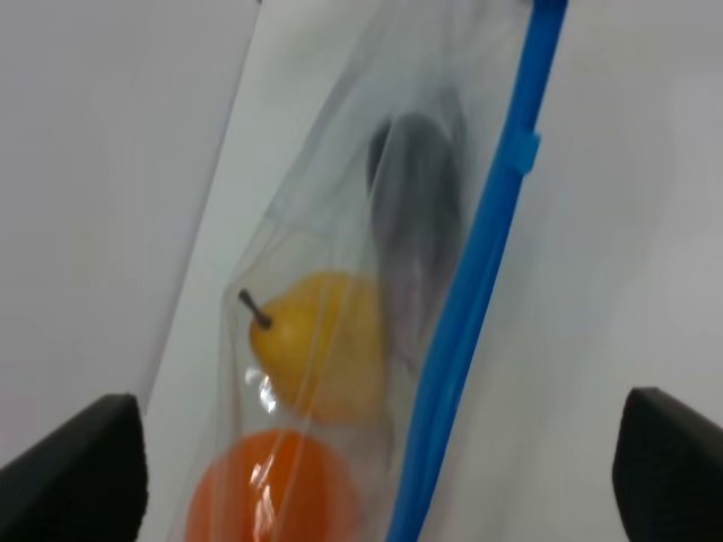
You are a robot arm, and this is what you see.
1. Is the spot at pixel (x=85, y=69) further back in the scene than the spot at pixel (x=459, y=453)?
yes
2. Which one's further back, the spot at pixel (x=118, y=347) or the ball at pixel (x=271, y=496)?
the spot at pixel (x=118, y=347)
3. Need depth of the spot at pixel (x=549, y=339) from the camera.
0.272 m
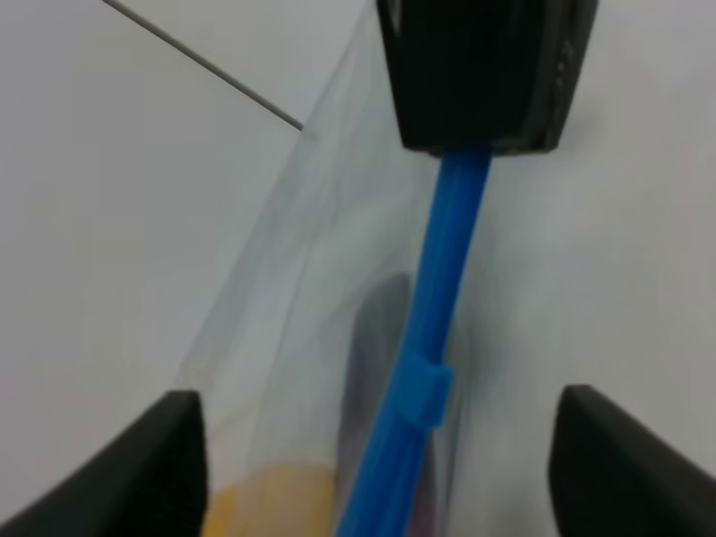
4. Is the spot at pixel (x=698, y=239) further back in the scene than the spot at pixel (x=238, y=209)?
no
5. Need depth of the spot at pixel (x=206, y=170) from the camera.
0.459 m
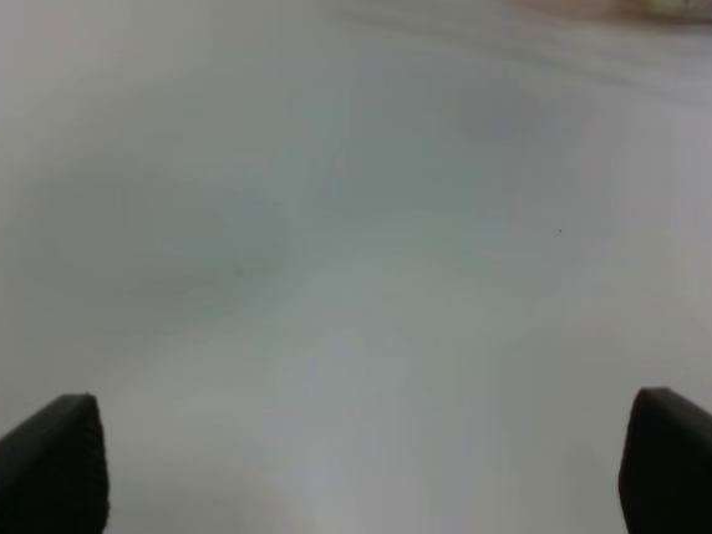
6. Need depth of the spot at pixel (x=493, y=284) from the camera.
0.379 m
